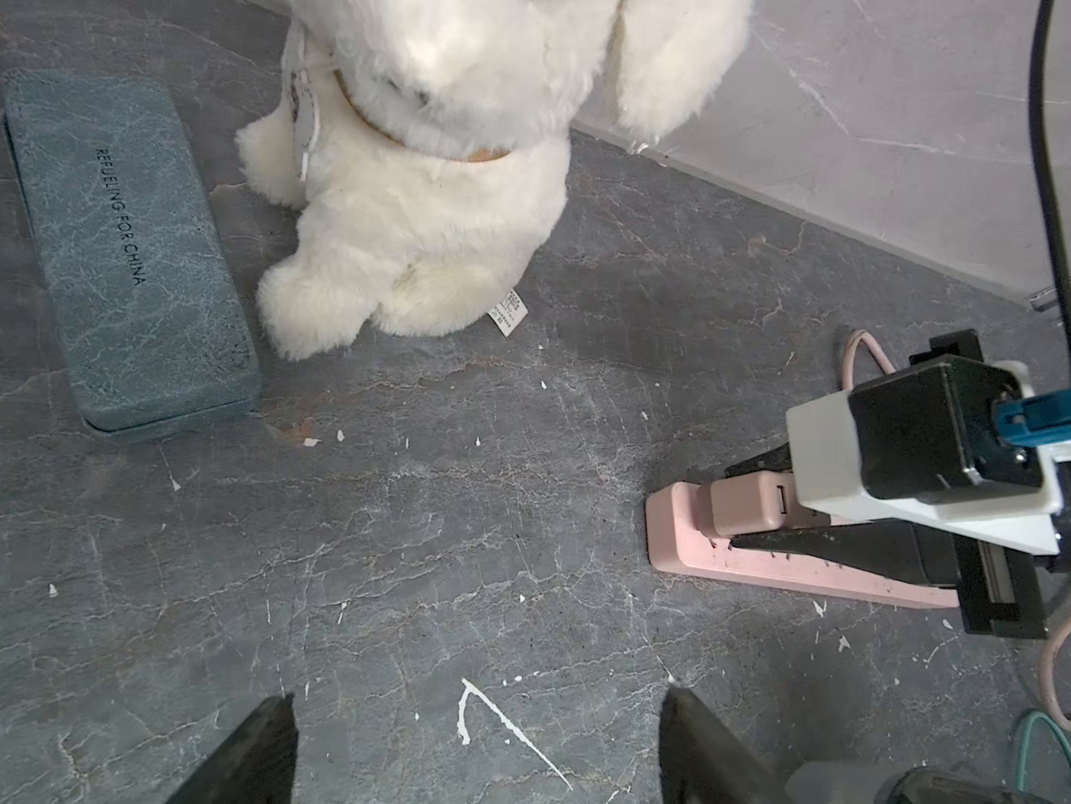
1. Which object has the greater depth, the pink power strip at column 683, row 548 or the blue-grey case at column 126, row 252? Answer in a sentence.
From the camera's viewpoint, the farther of the pink power strip at column 683, row 548 and the blue-grey case at column 126, row 252 is the pink power strip.
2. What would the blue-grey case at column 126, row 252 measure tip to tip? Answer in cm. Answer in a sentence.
The estimate for the length of the blue-grey case at column 126, row 252 is 15.9 cm.
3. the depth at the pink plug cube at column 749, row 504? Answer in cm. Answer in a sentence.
The z-distance from the camera to the pink plug cube at column 749, row 504 is 25.1 cm.
